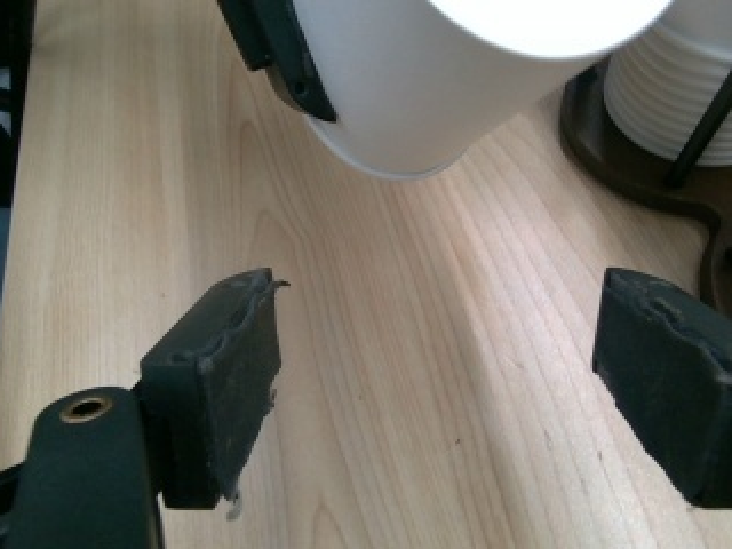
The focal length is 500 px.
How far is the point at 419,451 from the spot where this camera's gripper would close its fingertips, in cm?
8.0

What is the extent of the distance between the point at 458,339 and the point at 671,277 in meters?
0.084

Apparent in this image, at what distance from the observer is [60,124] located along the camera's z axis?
0.934 feet

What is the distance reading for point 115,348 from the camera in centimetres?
21.2

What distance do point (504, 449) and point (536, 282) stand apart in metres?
0.065

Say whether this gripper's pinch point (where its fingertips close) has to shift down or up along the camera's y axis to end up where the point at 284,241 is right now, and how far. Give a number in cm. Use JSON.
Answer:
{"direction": "up", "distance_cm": 2.1}

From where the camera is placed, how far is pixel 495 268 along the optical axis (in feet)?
0.644

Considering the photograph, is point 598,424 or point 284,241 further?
point 284,241

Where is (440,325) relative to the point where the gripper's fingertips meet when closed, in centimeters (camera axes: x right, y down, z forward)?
(1.3, 1.3, 7.8)

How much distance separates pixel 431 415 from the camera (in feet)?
0.574

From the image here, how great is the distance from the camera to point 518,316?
0.185 meters

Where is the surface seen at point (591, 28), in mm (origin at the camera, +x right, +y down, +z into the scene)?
(33, -36, 70)

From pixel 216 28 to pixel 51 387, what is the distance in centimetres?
21.7

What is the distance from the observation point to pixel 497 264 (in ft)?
0.646

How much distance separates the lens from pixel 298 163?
9.47 inches

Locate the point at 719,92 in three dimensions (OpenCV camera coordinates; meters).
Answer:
(0.110, -0.056, 0.146)

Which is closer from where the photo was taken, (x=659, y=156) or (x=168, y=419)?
(x=168, y=419)

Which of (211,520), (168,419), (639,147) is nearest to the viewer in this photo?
(168,419)

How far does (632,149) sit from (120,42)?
0.975 ft

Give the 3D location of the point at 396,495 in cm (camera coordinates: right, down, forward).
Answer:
(1.1, 7.4, 16.5)

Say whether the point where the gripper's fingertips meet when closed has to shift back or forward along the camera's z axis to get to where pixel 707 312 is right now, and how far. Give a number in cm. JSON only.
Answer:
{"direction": "back", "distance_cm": 3.6}

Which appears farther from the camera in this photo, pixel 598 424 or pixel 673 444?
pixel 598 424

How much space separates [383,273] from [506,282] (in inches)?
1.96

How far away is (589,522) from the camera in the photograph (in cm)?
15.1

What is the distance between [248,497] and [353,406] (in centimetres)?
4.7

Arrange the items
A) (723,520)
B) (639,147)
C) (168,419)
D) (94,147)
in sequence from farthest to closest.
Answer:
(94,147), (639,147), (723,520), (168,419)

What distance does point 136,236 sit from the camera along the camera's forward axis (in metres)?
0.238
